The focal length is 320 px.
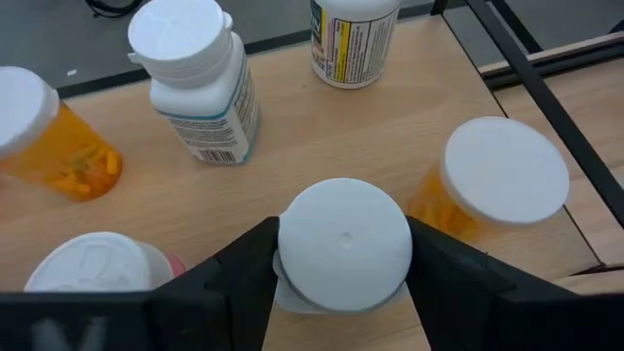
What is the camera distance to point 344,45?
18.1 centimetres

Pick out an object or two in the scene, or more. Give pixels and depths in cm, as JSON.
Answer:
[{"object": "shelf stand orange bottles", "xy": [49, 137], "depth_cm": 13.9}]

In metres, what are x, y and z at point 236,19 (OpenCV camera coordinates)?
(-0.390, -0.795, 1.575)

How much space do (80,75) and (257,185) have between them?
1.73m

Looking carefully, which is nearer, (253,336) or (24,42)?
(253,336)

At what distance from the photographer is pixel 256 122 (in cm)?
19.3

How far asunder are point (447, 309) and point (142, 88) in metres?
0.23

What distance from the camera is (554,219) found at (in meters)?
0.18

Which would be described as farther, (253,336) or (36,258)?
(36,258)

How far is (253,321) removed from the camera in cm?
7.4

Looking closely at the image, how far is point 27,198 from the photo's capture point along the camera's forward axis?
18.7cm

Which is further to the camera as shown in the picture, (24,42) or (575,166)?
(24,42)

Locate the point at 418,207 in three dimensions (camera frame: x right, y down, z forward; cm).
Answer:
(5.5, 1.5, 16.5)

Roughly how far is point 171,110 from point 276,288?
3.63 inches

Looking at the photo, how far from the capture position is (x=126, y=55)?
1.50 meters

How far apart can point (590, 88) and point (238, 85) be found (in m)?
0.46

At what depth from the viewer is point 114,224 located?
0.18 meters

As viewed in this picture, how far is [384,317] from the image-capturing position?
15.9 centimetres
